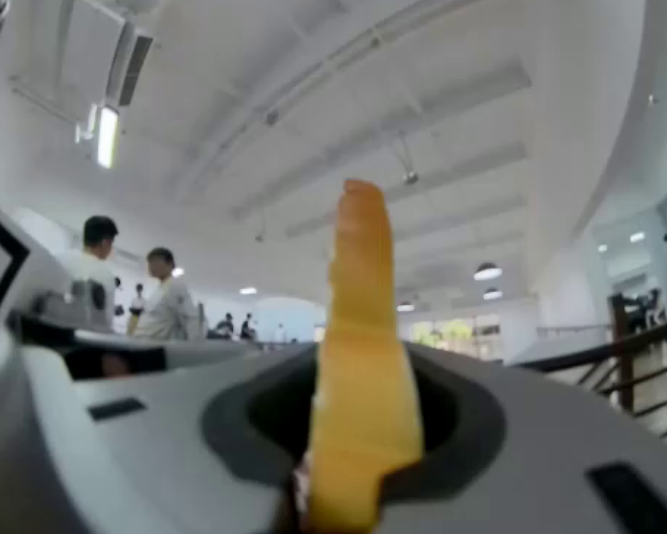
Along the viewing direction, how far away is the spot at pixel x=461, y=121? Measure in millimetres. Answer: It's roughly 2282 millimetres from the lens.
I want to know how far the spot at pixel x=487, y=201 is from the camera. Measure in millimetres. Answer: Estimated at 3866 millimetres.
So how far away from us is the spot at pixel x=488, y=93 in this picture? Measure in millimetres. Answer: It's 1655 millimetres away.
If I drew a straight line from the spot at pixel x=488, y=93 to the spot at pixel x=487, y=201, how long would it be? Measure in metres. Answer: Just about 2.739 metres.
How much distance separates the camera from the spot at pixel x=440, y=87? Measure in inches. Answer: Estimated at 72.9 inches.
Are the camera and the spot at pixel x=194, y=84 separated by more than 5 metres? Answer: no
